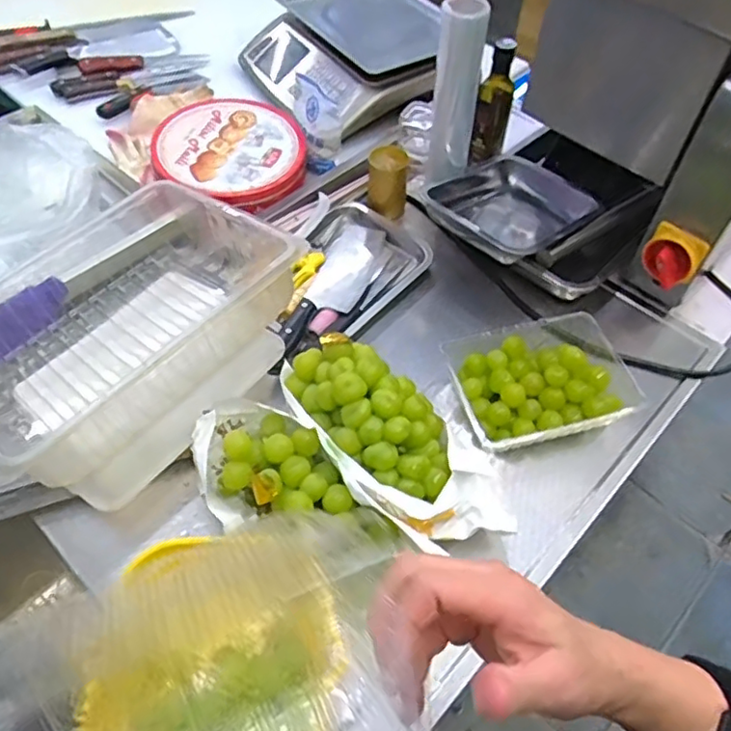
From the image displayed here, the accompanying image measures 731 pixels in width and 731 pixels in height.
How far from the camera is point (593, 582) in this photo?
1.458 m

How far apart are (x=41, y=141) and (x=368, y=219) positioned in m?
0.471

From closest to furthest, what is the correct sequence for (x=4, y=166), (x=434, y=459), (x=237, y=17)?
(x=434, y=459) → (x=4, y=166) → (x=237, y=17)

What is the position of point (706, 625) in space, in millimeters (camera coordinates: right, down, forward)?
(790, 602, 1425)

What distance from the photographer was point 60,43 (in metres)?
1.222

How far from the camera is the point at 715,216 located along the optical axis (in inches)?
29.27

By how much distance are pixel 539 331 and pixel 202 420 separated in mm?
450

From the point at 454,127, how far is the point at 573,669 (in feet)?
2.497

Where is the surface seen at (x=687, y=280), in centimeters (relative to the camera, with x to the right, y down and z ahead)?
(41.9, -11.1, 80.0)

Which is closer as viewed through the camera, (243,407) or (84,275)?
(243,407)

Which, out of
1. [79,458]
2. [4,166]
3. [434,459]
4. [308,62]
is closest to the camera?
[79,458]

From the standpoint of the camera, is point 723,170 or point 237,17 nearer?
point 723,170

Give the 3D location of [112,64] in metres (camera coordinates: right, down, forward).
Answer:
(-0.486, -0.578, 1.180)

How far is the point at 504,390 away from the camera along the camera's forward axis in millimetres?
731

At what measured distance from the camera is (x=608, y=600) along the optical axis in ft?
4.737

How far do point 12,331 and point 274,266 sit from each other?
1.060 feet

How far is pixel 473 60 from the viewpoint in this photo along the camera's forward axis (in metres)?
0.808

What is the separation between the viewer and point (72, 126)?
1.094 m

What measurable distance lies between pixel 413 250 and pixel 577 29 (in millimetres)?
347

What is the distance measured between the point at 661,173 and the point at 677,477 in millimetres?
1134

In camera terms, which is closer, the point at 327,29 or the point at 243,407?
the point at 243,407

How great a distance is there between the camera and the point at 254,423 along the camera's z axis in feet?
2.199

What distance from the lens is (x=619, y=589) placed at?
145.4 centimetres
